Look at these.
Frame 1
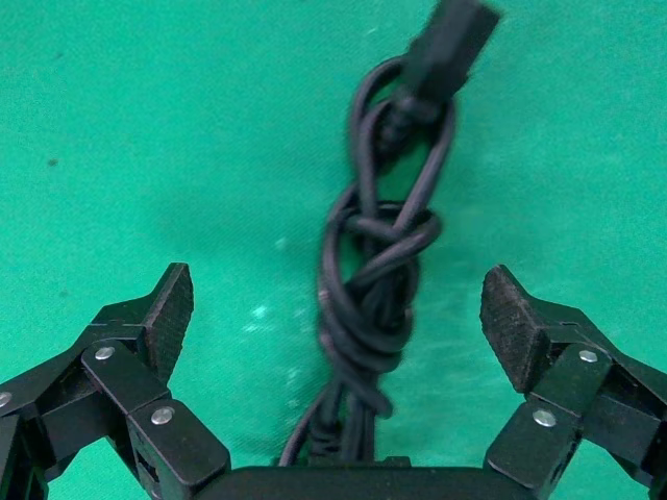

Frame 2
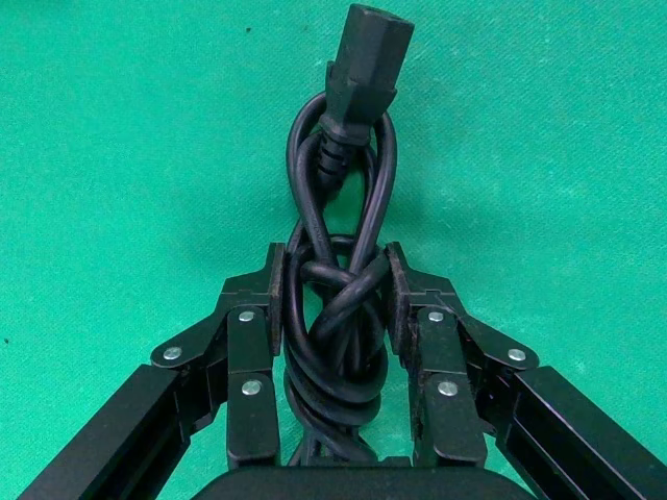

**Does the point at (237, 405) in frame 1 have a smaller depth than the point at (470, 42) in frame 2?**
no

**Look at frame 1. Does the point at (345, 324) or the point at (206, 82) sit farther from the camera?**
point at (206, 82)

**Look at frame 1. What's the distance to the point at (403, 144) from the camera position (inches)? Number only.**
6.7

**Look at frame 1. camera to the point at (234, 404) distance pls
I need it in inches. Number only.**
8.0

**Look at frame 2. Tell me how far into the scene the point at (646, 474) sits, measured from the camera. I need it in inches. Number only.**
3.2

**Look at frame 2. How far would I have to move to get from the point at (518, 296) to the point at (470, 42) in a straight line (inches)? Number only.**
3.8

